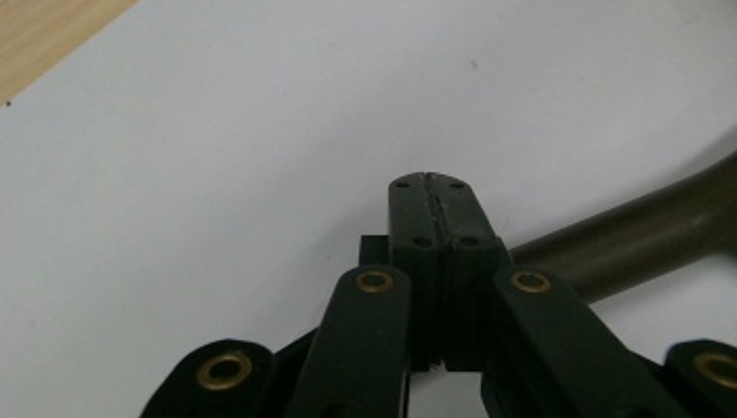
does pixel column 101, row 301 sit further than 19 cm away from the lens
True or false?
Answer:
False
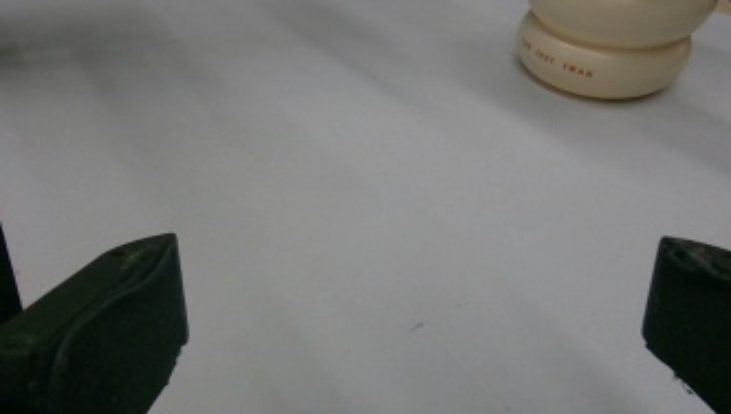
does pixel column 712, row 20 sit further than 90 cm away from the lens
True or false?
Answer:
False
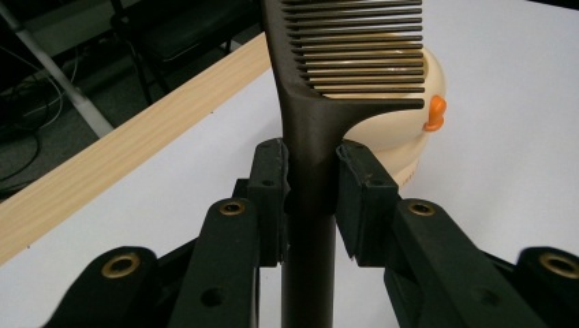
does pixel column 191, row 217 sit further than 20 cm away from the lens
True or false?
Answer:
True
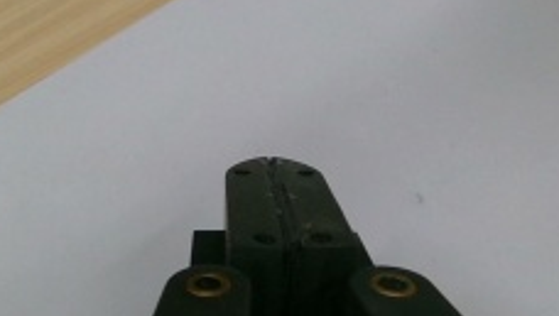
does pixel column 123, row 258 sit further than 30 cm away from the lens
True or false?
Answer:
False
